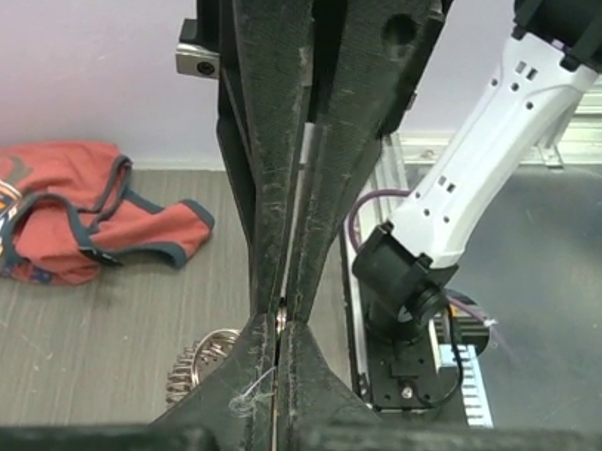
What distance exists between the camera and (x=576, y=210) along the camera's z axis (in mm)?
759

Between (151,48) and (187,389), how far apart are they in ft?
1.347

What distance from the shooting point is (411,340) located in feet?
1.978

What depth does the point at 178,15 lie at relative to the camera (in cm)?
68.1

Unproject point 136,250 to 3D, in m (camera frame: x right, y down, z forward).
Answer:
(-0.185, 0.029, 0.647)

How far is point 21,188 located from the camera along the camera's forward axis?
69.7cm

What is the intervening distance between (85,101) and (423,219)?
49.4 centimetres

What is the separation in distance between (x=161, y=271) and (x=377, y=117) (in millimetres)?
568

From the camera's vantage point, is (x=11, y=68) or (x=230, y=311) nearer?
(x=230, y=311)

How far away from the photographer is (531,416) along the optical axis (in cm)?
57.4

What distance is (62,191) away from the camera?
2.340 ft

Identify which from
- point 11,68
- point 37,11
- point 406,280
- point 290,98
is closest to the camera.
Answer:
point 290,98

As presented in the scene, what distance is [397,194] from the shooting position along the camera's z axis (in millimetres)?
747

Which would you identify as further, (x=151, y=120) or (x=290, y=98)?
(x=151, y=120)

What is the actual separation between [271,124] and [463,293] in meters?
0.574

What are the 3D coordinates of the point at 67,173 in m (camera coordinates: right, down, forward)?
(-0.296, -0.065, 0.727)

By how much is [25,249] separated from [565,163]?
701 millimetres

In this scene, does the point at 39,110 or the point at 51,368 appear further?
the point at 39,110

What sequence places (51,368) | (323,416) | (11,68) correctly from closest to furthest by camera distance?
1. (323,416)
2. (51,368)
3. (11,68)

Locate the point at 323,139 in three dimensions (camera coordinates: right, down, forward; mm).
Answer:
(5, -20, 139)

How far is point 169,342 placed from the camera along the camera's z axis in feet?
2.010

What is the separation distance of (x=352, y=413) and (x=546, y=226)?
2.368ft

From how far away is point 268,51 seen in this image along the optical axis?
0.131 metres
